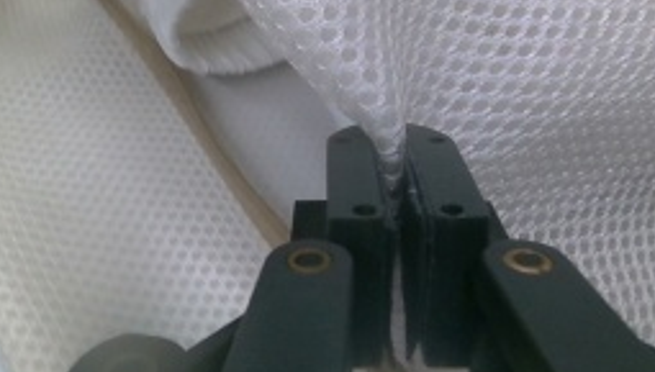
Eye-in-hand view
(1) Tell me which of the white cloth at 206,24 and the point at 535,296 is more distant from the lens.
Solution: That would be the white cloth at 206,24.
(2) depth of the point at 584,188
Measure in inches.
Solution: About 5 in from the camera.
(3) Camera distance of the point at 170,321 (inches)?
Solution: The point at 170,321 sits about 6 in away.
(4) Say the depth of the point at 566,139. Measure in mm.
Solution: Looks like 116 mm.
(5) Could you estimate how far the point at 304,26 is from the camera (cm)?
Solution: I'd say 9 cm.
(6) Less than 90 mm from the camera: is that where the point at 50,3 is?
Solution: nope
